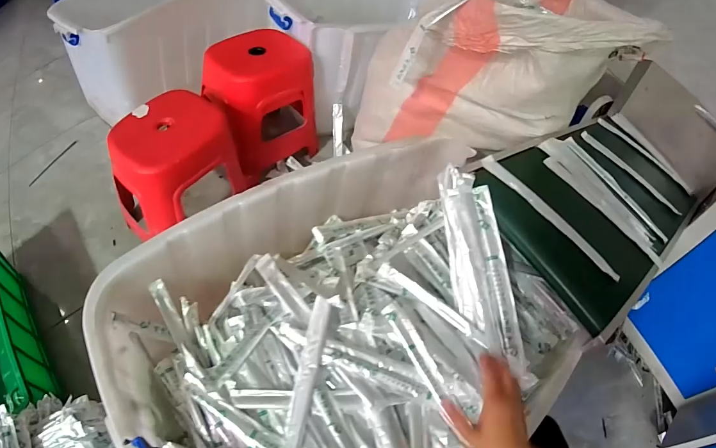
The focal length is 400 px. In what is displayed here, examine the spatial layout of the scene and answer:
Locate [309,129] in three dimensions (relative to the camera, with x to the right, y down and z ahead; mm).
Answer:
(-145, -282, 1145)

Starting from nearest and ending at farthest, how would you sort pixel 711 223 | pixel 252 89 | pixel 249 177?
pixel 711 223 → pixel 252 89 → pixel 249 177

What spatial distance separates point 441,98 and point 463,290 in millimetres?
433

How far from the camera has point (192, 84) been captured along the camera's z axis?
46.40 inches

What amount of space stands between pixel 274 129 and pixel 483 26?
914mm

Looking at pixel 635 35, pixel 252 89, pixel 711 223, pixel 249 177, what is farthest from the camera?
pixel 249 177

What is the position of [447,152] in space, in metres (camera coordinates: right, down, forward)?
(0.170, -0.141, 0.741)

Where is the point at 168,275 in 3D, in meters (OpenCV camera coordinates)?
(-0.292, 0.070, 0.552)

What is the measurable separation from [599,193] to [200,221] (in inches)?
26.86

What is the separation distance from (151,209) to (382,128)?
1.879ft

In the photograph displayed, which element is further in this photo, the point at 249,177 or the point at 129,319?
the point at 249,177

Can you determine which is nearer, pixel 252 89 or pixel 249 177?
pixel 252 89

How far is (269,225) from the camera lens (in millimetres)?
641

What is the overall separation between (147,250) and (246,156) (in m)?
0.60

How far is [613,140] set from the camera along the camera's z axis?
0.80m

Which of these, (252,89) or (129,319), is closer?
(129,319)

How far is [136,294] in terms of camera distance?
0.50m

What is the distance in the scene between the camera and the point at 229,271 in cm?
65.4

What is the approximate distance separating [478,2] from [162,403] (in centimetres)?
80.3

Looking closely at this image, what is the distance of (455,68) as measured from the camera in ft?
2.35

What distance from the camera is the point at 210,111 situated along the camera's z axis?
834 mm

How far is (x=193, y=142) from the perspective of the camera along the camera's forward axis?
76.3cm

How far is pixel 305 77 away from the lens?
39.12 inches
